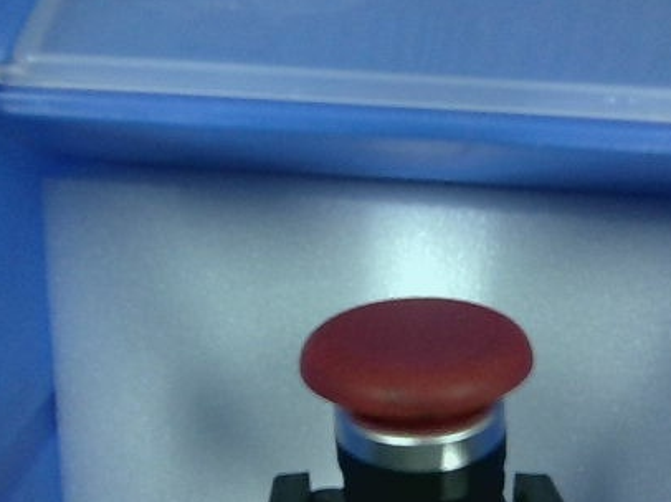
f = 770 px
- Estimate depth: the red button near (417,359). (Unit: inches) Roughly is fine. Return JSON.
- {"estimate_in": 5}
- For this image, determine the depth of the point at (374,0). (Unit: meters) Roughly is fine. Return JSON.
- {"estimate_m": 0.13}
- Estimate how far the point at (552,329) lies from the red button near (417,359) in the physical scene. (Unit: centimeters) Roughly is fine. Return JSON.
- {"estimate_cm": 6}
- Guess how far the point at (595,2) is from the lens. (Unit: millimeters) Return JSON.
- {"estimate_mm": 135}
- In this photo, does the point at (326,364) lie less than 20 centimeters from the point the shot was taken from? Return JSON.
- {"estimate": true}
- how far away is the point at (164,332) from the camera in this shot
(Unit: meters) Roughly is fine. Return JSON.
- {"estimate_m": 0.18}
